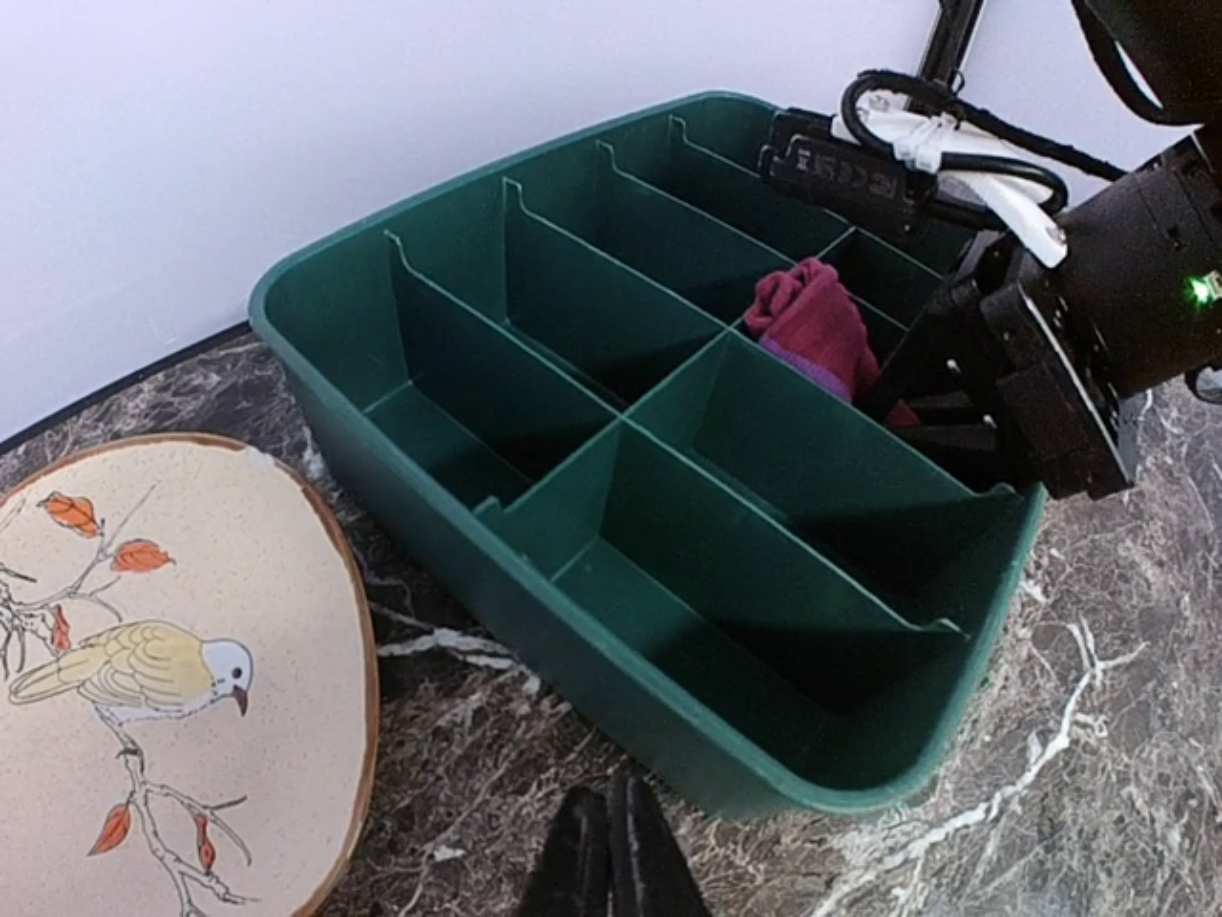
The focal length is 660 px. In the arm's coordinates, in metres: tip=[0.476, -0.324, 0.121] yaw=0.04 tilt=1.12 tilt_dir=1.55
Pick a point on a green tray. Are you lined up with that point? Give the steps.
Green tray: pixel (766, 593)
Going straight down, the gripper lands at: (568, 864)
Offset right in the image ≈ 0.056 m
Offset up in the image ≈ 0.073 m
Image right, in the arm's axes = (cos(yaw), sin(yaw)) = (cos(0.04), sin(0.04)) = (0.999, 0.040)
Image up, in the arm's axes = (-sin(yaw), cos(yaw)) = (-0.040, 0.999)
Move = offset right * image right + offset up * image up = 0.056 * (0.999, 0.040) + 0.073 * (-0.040, 0.999) = (0.053, 0.075) m
New position = tip + move = (0.476, -0.324) + (0.053, 0.075) = (0.529, -0.249) m
Distance to move = sqrt(0.053^2 + 0.075^2) = 0.092 m
Lined up (within 0.02 m)? 0.092 >= 0.02, so no
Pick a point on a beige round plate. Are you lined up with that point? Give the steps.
Beige round plate: pixel (188, 673)
Going straight down, the gripper lands at: (568, 864)
Offset right in the image ≈ -0.127 m
Offset up in the image ≈ 0.046 m
Image right, in the arm's axes = (cos(yaw), sin(yaw)) = (cos(0.04), sin(0.04)) = (0.999, 0.040)
Image up, in the arm's axes = (-sin(yaw), cos(yaw)) = (-0.040, 0.999)
Move = offset right * image right + offset up * image up = -0.127 * (0.999, 0.040) + 0.046 * (-0.040, 0.999) = (-0.129, 0.041) m
New position = tip + move = (0.476, -0.324) + (-0.129, 0.041) = (0.347, -0.283) m
Distance to move = sqrt((-0.129)^2 + 0.041^2) = 0.135 m
Lined up (within 0.02 m)? 0.135 >= 0.02, so no
